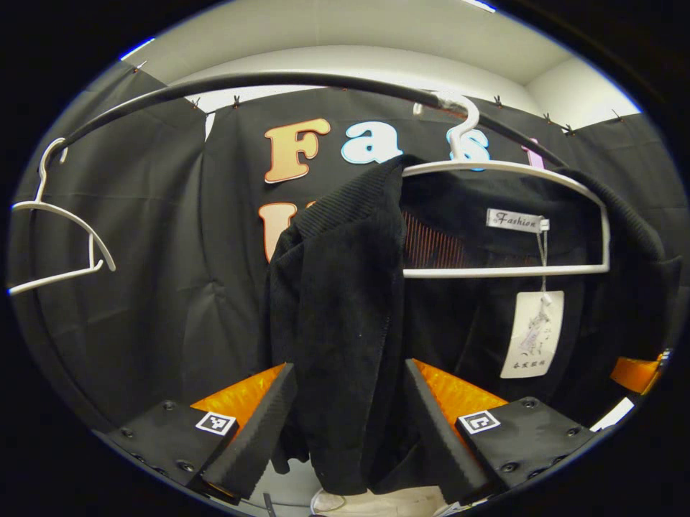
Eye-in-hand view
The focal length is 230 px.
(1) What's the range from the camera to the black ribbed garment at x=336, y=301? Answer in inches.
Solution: Roughly 6.7 inches from the viewpoint.
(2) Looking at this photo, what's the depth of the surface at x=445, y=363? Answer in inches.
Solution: Depth: 6.8 inches.
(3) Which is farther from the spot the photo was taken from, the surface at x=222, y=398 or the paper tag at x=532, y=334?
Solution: It's the paper tag at x=532, y=334.
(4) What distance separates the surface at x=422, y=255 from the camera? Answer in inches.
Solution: Roughly 7.0 inches from the viewpoint.
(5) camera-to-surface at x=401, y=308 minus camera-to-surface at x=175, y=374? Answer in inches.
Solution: Looks like -15.7 inches.
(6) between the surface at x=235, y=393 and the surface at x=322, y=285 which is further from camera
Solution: Looks like the surface at x=322, y=285.
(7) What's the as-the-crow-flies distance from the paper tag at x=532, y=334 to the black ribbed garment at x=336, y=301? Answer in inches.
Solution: 6.4 inches or so.
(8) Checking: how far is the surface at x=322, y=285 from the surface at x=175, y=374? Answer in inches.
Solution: About 33.9 inches.
